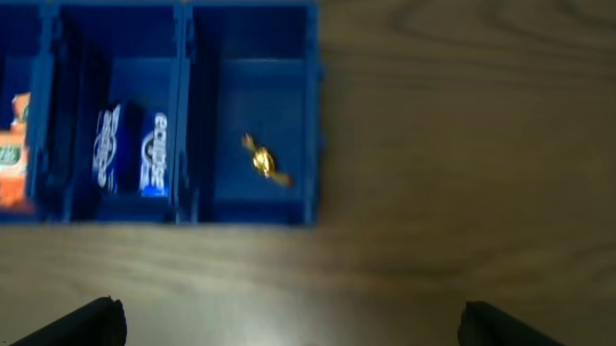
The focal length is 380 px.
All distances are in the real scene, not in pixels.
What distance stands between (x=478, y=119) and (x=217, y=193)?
0.25m

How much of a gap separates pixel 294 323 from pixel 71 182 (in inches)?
8.38

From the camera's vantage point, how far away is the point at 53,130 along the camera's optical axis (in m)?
0.26

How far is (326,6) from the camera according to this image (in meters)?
0.37

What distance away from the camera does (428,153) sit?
34.7 centimetres

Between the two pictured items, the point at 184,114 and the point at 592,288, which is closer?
the point at 184,114

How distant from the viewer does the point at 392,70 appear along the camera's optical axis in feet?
1.18

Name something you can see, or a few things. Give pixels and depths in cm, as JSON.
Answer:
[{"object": "tray", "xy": [312, 114], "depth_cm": 26.3}]

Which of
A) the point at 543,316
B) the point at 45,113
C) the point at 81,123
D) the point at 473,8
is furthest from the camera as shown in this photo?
the point at 473,8

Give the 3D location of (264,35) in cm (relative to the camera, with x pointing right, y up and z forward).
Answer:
(-3.7, 11.4, 31.6)

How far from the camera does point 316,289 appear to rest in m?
0.32

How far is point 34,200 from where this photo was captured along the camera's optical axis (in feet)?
0.81

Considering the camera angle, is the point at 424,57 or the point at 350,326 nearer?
the point at 350,326

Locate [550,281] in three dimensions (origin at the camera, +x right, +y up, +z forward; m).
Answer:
(0.214, -0.096, 0.332)

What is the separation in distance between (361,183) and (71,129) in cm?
24.1

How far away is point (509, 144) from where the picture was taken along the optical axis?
35.2cm

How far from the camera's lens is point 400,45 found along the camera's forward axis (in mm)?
364

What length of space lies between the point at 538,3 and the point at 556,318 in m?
0.30
